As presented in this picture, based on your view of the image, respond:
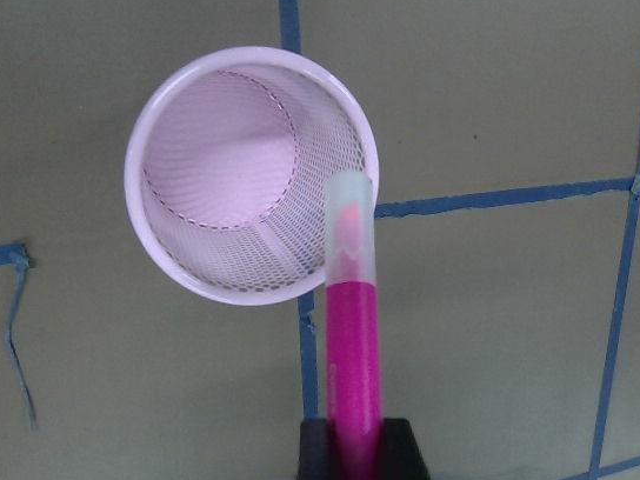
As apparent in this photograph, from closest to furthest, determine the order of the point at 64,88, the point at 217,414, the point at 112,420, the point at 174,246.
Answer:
1. the point at 174,246
2. the point at 64,88
3. the point at 112,420
4. the point at 217,414

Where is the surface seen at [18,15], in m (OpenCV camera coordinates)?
(-0.131, -0.097, 0.238)

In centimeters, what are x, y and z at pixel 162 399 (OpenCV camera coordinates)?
(-8.9, 9.1, 30.8)

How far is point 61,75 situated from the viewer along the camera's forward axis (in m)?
0.249

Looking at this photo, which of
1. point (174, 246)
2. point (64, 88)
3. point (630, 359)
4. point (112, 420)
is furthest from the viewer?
point (630, 359)

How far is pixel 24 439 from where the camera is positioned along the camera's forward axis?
11.37 inches

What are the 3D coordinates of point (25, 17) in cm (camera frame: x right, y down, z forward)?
(-12.8, -9.7, 23.9)

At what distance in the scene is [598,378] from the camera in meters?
0.419

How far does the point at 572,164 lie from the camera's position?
355mm

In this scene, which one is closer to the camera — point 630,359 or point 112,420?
point 112,420

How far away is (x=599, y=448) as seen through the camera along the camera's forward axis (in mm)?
443

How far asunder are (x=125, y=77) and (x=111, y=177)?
4.8 centimetres

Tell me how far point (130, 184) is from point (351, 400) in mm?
100

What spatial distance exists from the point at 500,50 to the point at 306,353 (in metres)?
0.210

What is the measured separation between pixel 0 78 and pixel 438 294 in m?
0.265

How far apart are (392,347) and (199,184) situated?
0.532 ft

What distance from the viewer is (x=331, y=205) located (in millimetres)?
173

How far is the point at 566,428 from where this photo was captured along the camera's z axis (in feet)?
1.390

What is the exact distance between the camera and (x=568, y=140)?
0.350 metres

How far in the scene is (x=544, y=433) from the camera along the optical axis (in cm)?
41.7

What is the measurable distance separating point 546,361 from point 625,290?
0.079m

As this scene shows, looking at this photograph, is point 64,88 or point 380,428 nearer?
point 380,428
